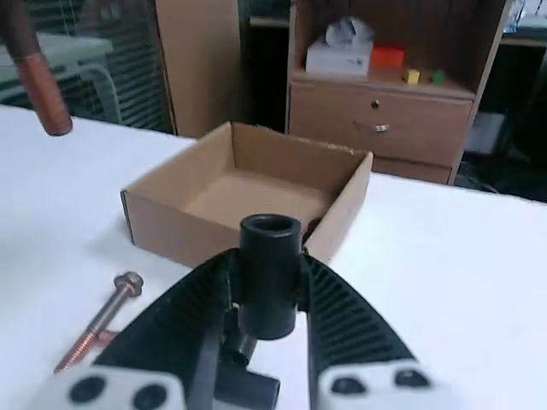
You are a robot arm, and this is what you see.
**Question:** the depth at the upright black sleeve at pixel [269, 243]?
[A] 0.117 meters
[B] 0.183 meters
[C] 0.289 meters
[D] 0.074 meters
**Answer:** A

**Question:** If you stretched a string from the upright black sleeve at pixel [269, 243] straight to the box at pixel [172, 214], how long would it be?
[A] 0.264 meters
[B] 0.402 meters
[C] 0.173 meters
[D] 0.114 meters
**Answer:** C

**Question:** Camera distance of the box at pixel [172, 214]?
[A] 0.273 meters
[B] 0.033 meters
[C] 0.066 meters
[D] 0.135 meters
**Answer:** A

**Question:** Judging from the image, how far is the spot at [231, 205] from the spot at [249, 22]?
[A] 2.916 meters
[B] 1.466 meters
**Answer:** B

